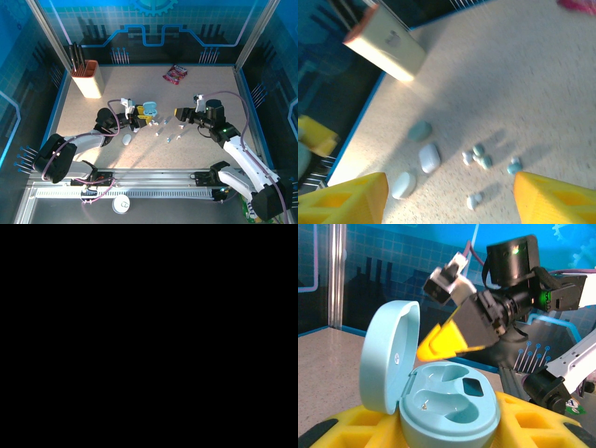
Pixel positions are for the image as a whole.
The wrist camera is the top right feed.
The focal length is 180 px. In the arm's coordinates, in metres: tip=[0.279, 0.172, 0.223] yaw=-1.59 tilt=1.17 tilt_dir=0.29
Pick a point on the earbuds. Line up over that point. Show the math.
Earbuds: at (485, 161)
Where the gripper would land: (546, 217)
Gap right in the image ≈ -0.069 m
Gap up in the image ≈ 0.085 m
Image right, in the arm's axes = (cos(yaw), sin(yaw)) = (cos(-1.59), sin(-1.59)) = (-0.019, -1.000)
Image up, in the arm's axes = (-sin(yaw), cos(yaw)) = (1.000, -0.019)
Move = gap right · image right + gap up · image up = -0.069 · (-0.019, -1.000) + 0.085 · (1.000, -0.019) = (0.086, 0.067) m
Goal = tip + move = (0.279, 0.172) + (0.086, 0.067) = (0.365, 0.239) m
Distance to move = √(0.086² + 0.067²) = 0.109 m
Lined up to begin with (within 0.02 m)? 0.109 ≥ 0.02, so no
